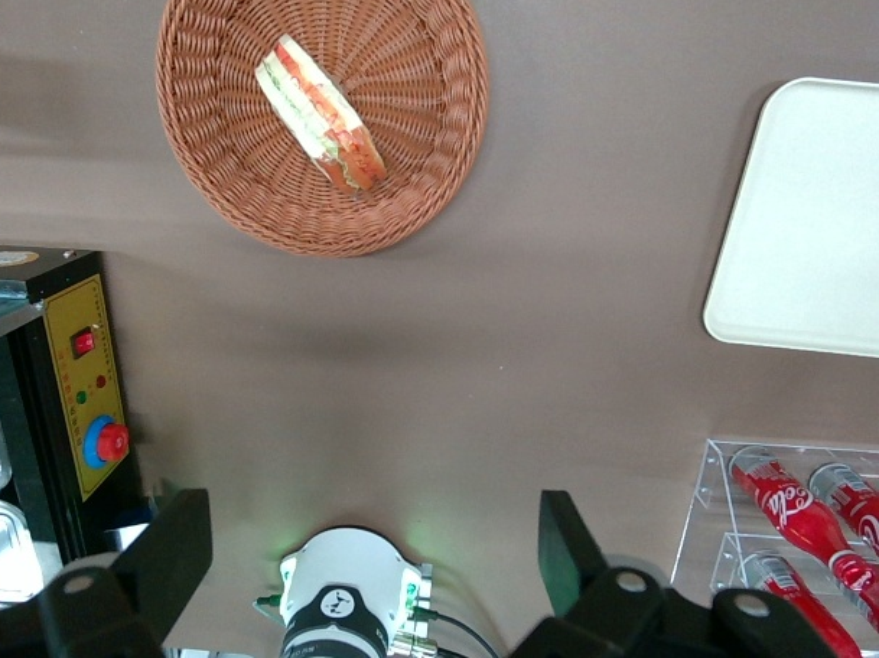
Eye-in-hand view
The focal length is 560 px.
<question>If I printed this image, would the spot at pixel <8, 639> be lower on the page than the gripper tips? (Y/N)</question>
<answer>Y.</answer>
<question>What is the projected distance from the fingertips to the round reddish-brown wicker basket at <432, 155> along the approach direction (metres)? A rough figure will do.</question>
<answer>Something like 0.41 m.</answer>
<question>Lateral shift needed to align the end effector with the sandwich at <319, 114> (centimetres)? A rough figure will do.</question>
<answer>Something like 7 cm to the left.</answer>
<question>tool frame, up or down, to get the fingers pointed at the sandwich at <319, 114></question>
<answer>For pointing at the sandwich at <319, 114>, the required vertical shift in the gripper's frame is up.</answer>
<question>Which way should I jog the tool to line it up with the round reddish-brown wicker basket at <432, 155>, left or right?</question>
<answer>Confirmed: right.</answer>
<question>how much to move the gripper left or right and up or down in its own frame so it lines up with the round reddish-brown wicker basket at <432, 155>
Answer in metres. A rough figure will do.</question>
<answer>It's 0.03 m to the right and 0.15 m up.</answer>
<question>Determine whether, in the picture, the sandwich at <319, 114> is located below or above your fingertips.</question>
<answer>In the picture, the sandwich at <319, 114> is above the fingertips.</answer>
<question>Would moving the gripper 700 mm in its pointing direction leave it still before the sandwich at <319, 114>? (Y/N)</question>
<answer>N</answer>
